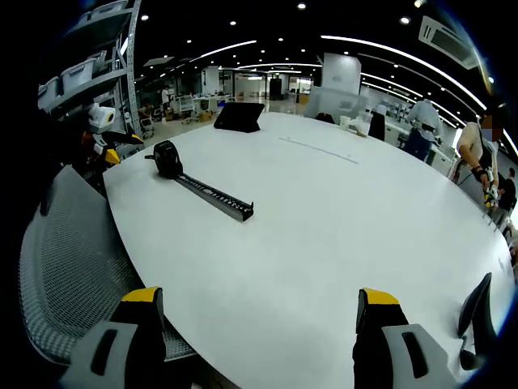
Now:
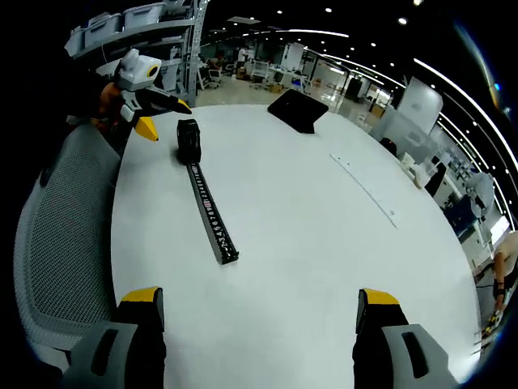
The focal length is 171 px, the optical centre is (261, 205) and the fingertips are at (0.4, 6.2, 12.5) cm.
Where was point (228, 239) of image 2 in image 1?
[239, 202]
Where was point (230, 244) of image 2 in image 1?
[242, 204]
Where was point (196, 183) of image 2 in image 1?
[189, 184]
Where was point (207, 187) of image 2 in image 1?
[200, 182]
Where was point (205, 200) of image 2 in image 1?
[204, 190]
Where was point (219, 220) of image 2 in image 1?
[224, 195]
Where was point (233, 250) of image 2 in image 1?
[247, 205]
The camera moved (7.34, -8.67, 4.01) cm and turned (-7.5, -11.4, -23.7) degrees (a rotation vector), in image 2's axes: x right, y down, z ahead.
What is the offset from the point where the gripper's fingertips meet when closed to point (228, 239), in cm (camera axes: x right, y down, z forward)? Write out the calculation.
Same point in image 1: (239, 202)
Lens distortion: small
Corrected for the turn = (239, 202) rotated by (7.5, 11.4, 23.7) degrees = (280, 178)
Disparity in y = 178 - 239 = -61 px
Pixels from centre = 178 - 205 = -27 px
Depth = (focal length · move down - pixels from centre · move ahead) / disparity = (171 · (-8.67) - (-27) · 4.01) / (-61) = (-1482.57 - (-108.27)) / (-61) = -1374.3 / (-61) = 22.5 cm
Right of the camera = (x - centre x) · depth / focal length = (228 - 261) · 22.5 / 171 = -4.3 cm
Down from the camera = (y - centre y) · depth / focal length = (239 - 205) · 22.5 / 171 = 4.5 cm
From the fingertips = (right, down, depth) - fingertips = (-4.3, 4.5, 22.5) - (0.4, 6.2, 12.5) = (-4.7, -1.7, 10.0) cm
Would the fingertips close on that exact spot? no
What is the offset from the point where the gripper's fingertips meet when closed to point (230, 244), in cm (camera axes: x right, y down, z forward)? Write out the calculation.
Same point in image 1: (242, 204)
Lens distortion: small
Corrected for the turn = (242, 204) rotated by (7.5, 11.4, 23.7) degrees = (282, 181)
Disparity in y = 181 - 244 = -63 px
Pixels from centre = 181 - 205 = -24 px
Depth = (focal length · move down - pixels from centre · move ahead) / disparity = (171 · (-8.67) - (-24) · 4.01) / (-63) = (-1482.57 - (-96.24)) / (-63) = -1386.33 / (-63) = 22.0 cm
Right of the camera ≈ -4.1 cm
Down from the camera ≈ 5.1 cm
From the fingertips = (right, down, depth) - fingertips = (-4.1, 5.1, 22.0) - (0.4, 6.2, 12.5) = (-4.5, -1.1, 9.5) cm
Would the fingertips close on that exact spot? no
